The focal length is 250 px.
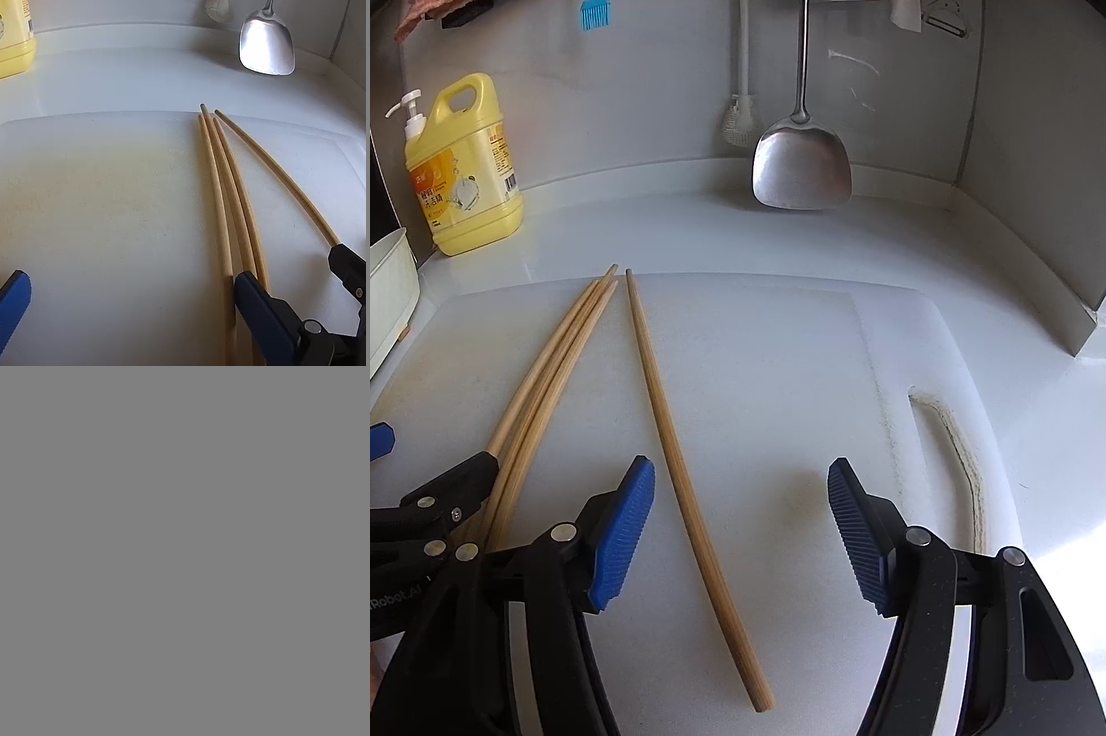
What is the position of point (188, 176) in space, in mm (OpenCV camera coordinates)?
(4, -4, 160)

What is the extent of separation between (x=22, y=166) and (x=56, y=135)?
37 mm

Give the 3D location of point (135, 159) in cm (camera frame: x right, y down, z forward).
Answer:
(-3.1, -1.6, 16.3)

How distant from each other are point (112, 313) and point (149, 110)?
17.4 centimetres

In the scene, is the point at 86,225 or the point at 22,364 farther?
the point at 86,225

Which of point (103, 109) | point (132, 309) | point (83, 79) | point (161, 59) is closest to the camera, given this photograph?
point (132, 309)

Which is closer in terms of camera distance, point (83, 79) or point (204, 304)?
point (204, 304)

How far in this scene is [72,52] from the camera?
1.000 ft

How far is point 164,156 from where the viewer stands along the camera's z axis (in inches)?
6.64

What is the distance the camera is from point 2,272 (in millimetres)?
97

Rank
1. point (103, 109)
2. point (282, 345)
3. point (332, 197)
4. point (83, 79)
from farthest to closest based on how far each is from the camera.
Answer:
point (83, 79) → point (103, 109) → point (332, 197) → point (282, 345)

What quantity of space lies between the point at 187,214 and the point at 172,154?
4.9 centimetres

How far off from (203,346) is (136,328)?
0.03m

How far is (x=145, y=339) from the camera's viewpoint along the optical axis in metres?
0.09

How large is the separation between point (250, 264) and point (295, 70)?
409 mm

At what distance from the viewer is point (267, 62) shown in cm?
31.6

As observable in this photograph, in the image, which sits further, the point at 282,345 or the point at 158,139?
the point at 158,139

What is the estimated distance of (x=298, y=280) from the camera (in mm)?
126

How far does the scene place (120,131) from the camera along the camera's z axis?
0.587 ft

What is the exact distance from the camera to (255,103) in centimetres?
26.6

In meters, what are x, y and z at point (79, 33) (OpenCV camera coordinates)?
(-0.138, -0.225, 0.296)

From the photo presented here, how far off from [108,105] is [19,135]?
0.09m

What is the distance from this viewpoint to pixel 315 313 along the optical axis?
11.4 cm
